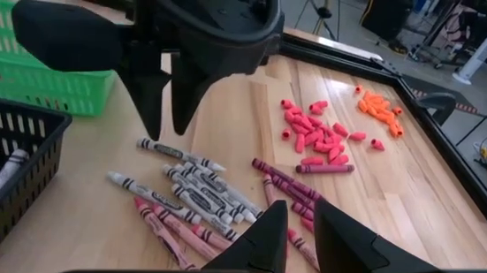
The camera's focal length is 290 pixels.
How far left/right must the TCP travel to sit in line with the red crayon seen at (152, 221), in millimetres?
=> Left: 107 millimetres.
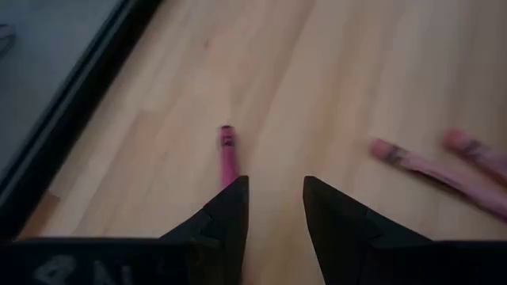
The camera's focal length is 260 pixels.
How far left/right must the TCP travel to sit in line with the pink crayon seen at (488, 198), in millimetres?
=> Right: 91 millimetres.
